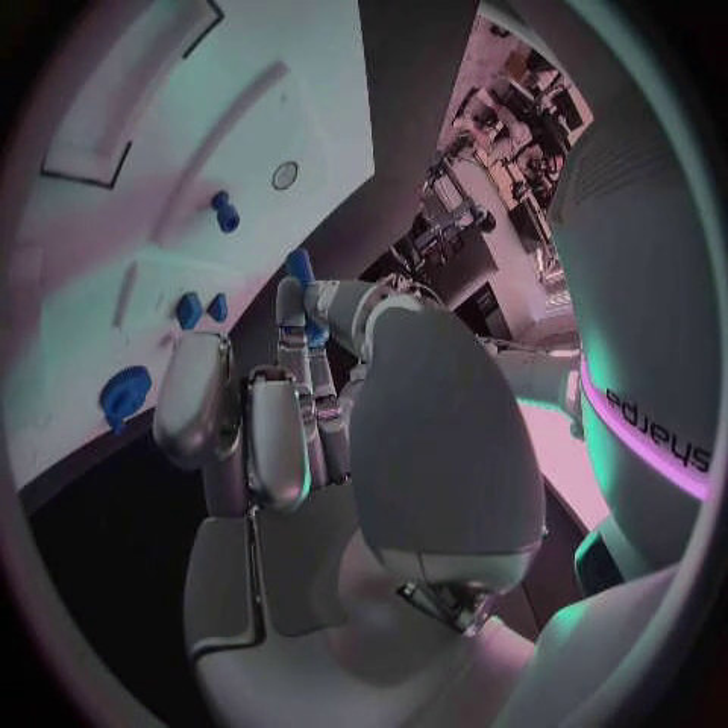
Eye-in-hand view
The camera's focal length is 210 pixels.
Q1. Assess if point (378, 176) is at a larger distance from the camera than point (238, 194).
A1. Yes.

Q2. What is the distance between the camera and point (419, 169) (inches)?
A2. 10.1 in.

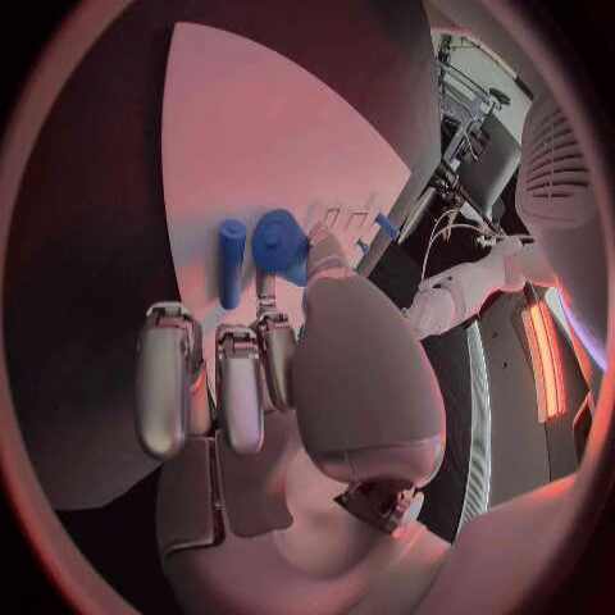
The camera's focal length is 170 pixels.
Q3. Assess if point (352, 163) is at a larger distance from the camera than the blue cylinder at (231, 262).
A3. Yes.

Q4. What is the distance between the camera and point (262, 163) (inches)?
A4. 3.1 in.

